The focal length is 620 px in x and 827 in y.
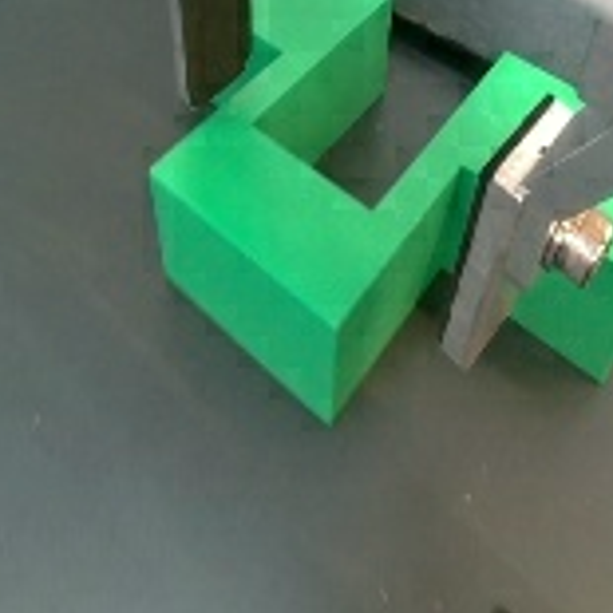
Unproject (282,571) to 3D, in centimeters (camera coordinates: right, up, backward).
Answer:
(-0.5, -4.4, -13.8)

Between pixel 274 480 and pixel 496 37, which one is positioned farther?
pixel 496 37

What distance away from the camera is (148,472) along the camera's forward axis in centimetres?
14.9

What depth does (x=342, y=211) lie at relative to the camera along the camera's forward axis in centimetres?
15.3

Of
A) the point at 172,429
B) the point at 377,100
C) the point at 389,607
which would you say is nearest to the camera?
the point at 389,607

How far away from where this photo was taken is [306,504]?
0.146 m

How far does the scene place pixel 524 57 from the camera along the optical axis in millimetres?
220

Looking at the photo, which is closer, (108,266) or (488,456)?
(488,456)

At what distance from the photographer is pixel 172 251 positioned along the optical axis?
17.0cm

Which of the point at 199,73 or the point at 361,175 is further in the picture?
the point at 361,175

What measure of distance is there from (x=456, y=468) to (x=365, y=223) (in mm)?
50

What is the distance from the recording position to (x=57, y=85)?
0.739 feet

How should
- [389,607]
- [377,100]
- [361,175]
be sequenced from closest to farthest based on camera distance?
[389,607] → [361,175] → [377,100]

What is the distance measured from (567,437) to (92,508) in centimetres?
11.8

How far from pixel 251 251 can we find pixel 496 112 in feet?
0.258

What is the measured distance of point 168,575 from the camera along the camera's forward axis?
0.137 m

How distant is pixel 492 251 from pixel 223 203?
0.067m

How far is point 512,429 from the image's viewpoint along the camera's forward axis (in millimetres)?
159

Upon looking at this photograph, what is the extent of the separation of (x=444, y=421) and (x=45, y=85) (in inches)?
6.66

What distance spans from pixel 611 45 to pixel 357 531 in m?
0.092

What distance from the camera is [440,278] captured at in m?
0.183

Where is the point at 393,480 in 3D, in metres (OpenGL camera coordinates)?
(0.021, -0.032, -0.150)

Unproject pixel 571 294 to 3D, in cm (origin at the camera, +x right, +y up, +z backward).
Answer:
(6.8, 0.2, -15.9)
